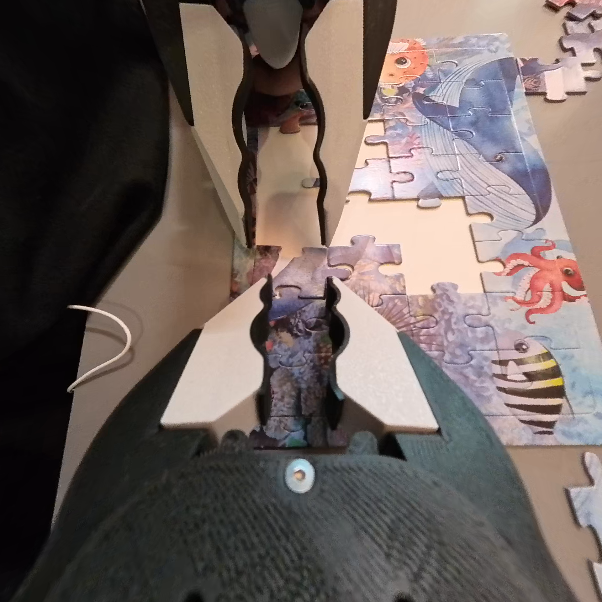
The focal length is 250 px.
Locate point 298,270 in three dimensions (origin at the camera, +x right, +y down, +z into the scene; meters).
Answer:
(-0.002, -0.020, 0.162)

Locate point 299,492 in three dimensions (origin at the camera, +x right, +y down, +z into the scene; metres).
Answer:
(0.000, 0.037, 0.048)

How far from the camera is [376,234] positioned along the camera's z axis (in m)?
0.17

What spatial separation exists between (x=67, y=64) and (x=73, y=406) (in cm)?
19.2

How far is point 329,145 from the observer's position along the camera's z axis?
12.3 cm

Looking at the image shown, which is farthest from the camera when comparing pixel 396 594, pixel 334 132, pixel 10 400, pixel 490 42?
pixel 490 42

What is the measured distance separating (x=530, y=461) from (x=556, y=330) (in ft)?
0.24

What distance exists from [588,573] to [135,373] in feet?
0.82

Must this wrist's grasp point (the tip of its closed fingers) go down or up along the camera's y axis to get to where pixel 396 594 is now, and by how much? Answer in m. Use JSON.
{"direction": "down", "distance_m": 0.057}

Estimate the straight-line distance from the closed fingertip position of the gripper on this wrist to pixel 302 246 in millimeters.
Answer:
25

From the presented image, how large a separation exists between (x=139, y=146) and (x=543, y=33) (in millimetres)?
329

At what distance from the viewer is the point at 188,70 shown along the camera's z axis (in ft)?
0.36

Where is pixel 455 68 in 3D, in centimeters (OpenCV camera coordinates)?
(12.2, -18.4, 20.0)

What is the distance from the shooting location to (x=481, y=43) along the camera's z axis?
0.20m

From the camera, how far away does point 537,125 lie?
184 mm

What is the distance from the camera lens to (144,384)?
0.07 meters

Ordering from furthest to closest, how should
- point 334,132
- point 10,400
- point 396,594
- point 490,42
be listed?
point 490,42 → point 10,400 → point 334,132 → point 396,594

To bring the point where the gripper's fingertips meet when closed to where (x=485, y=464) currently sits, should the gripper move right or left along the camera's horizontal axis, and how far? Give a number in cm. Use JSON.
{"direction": "right", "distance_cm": 4.1}

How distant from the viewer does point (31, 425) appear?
0.14m

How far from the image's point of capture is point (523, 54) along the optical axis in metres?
0.20

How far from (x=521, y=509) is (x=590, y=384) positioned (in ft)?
0.49

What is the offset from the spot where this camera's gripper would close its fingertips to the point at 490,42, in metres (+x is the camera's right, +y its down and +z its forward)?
(0.154, -0.196, 0.053)

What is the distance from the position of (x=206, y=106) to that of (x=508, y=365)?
20.6cm

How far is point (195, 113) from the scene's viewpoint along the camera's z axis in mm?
117

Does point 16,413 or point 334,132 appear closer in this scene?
point 334,132

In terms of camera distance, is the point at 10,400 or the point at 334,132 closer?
the point at 334,132

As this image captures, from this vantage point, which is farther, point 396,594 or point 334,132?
point 334,132
